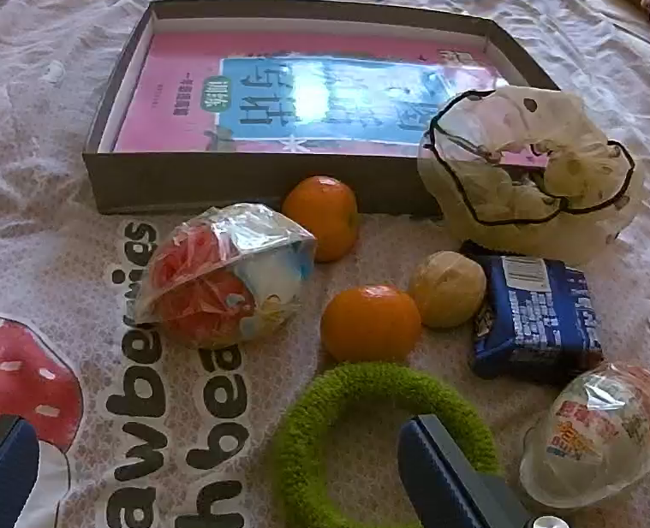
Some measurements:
Find the shallow grey box. Give the pixel, then the depth in inches. Return JSON.
Answer:
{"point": [232, 189], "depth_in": 10.1}
Where in the image do you see any bag, and how far from the camera (in inches)? Return JSON.
Answer:
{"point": [532, 176], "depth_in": 9.9}
How far off is the blue snack pack from whoever took this picture? Answer in inches. Return JSON.
Answer:
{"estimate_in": 8.2}
Is there a tan ball in view? Return JSON.
Answer:
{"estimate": true}
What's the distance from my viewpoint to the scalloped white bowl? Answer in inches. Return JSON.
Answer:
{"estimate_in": null}
